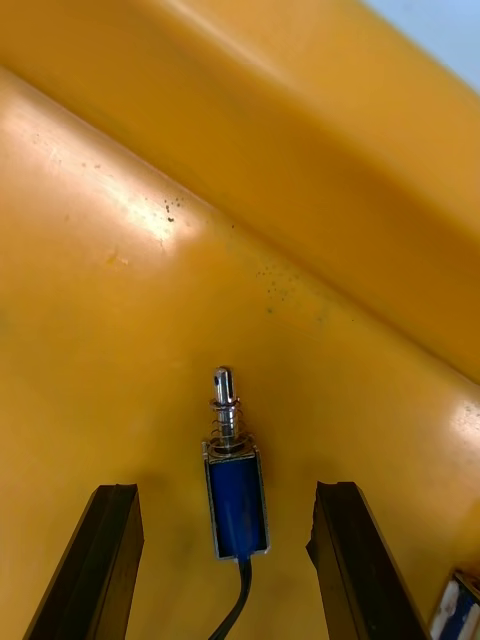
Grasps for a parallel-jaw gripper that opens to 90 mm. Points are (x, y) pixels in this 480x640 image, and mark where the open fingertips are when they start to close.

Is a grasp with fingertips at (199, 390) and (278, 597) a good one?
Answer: No

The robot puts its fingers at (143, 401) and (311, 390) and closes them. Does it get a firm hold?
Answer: No

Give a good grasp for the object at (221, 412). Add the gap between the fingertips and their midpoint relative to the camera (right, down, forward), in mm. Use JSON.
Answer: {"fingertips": [[169, 503], [299, 481]], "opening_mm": 38, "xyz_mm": [2, 53, 114]}

